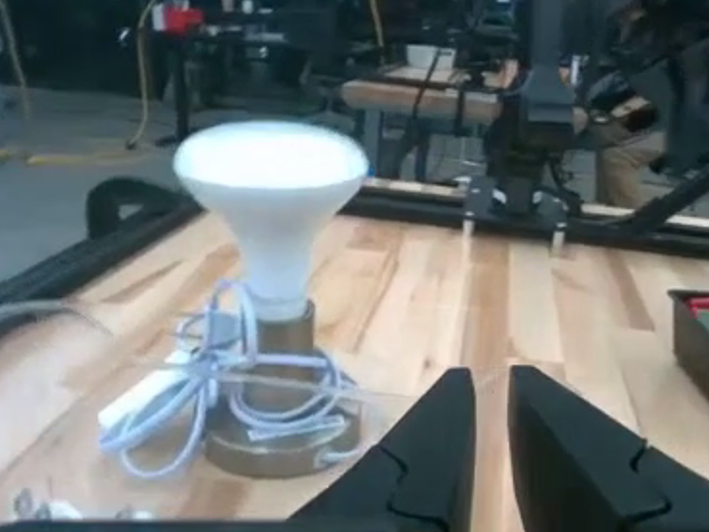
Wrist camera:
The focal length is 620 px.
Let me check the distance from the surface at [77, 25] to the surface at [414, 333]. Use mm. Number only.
5329

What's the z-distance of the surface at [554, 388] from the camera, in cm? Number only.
9.1

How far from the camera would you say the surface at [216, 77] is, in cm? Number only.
484.8

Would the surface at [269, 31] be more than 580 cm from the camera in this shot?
no

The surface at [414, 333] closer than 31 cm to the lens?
no

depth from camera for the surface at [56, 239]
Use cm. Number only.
340.7

